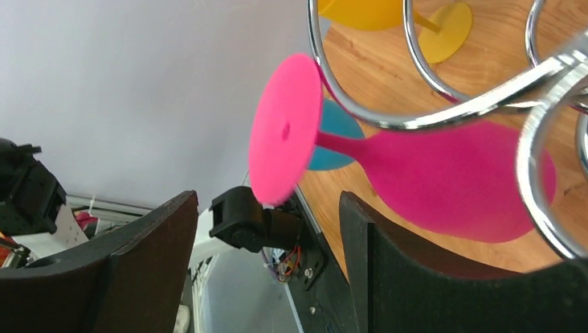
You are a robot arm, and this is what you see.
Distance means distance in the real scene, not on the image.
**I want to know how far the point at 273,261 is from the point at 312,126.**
537 millimeters

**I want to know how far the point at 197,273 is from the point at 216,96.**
574 millimeters

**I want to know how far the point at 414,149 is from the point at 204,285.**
911 millimeters

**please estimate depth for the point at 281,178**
159 millimeters

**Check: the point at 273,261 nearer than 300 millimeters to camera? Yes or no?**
no

